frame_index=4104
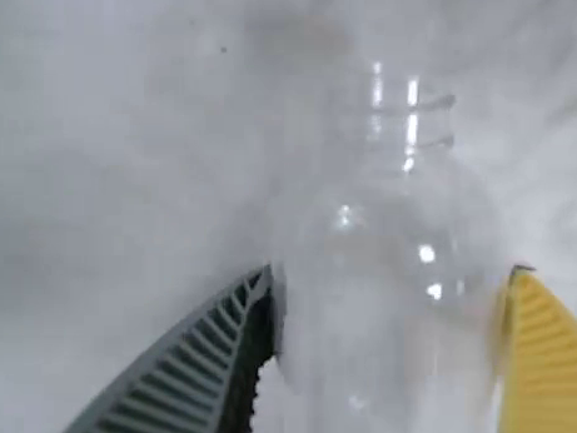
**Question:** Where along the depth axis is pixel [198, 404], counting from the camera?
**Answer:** about 91 mm

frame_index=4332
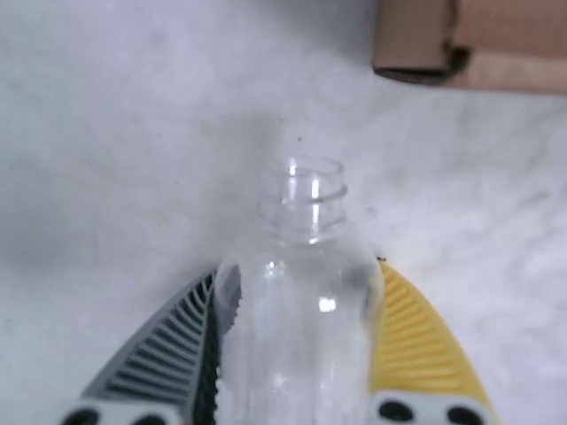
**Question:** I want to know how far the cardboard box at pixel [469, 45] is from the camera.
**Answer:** about 51 mm

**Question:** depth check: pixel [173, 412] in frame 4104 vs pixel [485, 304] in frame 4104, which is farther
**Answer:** pixel [485, 304] in frame 4104

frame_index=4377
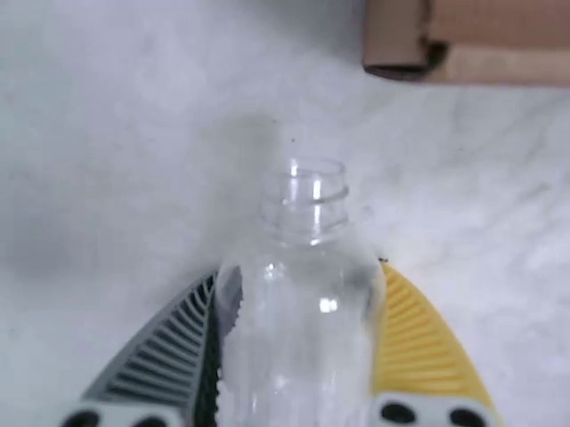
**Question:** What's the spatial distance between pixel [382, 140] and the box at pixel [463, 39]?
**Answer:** about 60 mm

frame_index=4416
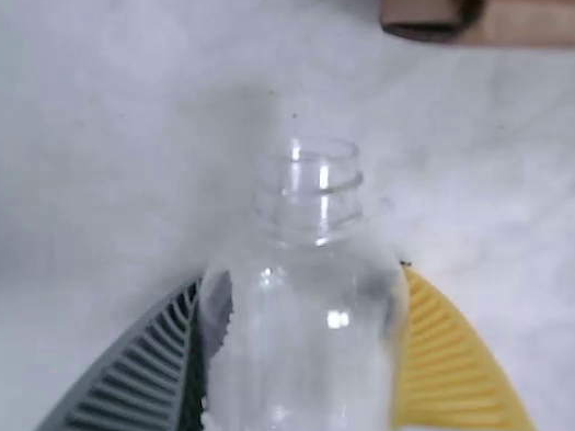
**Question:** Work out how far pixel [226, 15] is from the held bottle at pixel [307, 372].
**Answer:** about 87 mm

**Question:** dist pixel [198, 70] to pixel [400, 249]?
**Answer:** about 64 mm

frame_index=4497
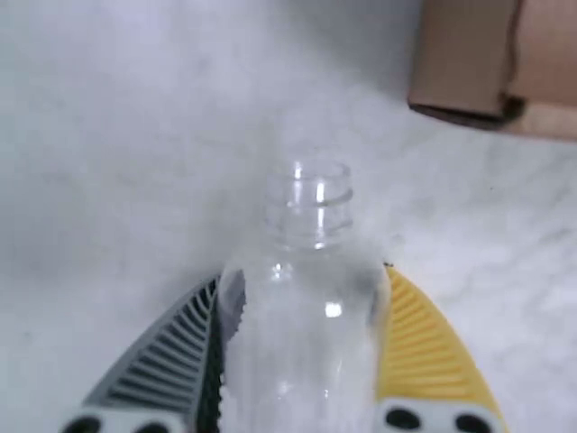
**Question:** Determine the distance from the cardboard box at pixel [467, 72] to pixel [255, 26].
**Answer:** about 59 mm

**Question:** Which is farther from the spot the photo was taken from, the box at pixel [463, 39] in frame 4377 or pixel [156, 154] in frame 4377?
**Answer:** pixel [156, 154] in frame 4377

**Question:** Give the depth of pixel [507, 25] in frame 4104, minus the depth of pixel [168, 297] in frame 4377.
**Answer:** -20 mm

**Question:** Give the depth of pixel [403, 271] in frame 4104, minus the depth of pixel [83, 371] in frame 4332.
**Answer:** -21 mm

